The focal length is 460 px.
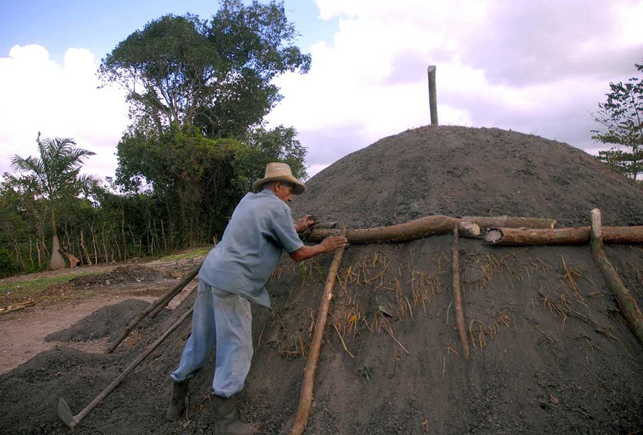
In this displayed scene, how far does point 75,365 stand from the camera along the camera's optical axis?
5.11 metres

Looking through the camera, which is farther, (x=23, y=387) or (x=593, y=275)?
(x=23, y=387)

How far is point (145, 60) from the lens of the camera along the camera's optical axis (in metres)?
21.1

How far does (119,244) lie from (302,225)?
15831 millimetres

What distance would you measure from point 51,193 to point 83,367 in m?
14.4

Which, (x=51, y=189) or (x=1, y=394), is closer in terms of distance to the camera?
(x=1, y=394)

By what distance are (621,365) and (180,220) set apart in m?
17.4

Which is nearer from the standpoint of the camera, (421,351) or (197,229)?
(421,351)

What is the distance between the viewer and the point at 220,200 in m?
18.6

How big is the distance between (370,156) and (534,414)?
3606 mm

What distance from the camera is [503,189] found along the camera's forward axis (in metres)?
4.61

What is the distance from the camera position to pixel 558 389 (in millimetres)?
3162

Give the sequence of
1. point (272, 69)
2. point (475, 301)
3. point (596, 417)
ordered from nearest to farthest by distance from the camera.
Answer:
point (596, 417) < point (475, 301) < point (272, 69)

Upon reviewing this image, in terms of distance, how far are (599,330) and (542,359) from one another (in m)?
0.55

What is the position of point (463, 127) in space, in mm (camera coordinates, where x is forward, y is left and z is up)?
(6066, -1880, 1183)

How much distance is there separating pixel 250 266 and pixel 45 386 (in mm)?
2645

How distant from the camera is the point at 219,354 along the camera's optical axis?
11.5ft

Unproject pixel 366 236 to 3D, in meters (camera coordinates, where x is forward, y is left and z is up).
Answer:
(4.24, -0.41, -0.18)

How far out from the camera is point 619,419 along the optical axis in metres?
3.06

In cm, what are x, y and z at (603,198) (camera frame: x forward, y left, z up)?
(462, -284, 19)

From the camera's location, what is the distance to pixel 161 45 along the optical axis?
20500 mm

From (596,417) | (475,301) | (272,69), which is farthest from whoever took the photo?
(272,69)

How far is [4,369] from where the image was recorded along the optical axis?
605cm
